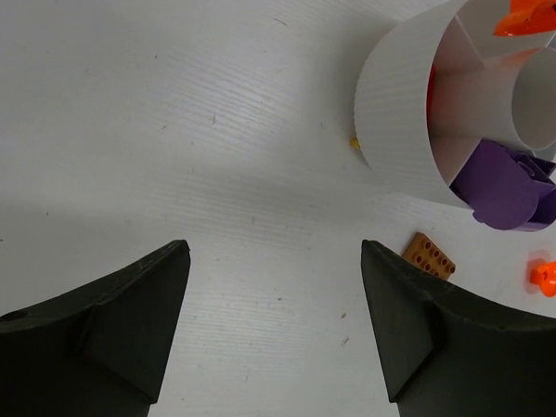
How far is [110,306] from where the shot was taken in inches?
3.42

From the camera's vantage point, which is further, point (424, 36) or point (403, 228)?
point (403, 228)

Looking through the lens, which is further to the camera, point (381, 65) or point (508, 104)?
point (381, 65)

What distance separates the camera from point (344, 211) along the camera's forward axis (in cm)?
31.4

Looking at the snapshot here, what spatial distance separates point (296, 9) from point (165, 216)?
0.179 meters

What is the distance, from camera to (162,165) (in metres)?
0.248

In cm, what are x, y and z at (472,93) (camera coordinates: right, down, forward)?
(12.5, -7.4, 22.8)

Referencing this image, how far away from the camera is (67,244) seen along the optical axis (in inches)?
9.16

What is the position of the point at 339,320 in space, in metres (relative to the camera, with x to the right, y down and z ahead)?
(0.056, 0.103, 0.333)

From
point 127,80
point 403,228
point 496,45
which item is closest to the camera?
point 127,80

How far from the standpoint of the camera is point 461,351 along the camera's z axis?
2.52 inches

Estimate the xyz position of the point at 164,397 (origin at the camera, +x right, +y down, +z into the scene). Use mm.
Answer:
(-86, 144, 277)

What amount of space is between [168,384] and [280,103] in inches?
9.02

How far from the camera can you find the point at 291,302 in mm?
308

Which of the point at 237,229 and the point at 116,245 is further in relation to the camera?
the point at 237,229

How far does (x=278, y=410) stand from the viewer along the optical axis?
0.323m

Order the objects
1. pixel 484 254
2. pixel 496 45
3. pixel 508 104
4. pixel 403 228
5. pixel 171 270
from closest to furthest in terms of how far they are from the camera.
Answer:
pixel 171 270, pixel 508 104, pixel 496 45, pixel 403 228, pixel 484 254

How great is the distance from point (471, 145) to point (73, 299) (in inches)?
9.37

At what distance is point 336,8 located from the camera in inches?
10.98

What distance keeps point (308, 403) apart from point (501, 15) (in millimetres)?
351

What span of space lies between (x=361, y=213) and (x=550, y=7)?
189 millimetres

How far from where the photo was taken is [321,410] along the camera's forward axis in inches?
13.52

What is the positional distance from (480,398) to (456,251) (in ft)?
1.165
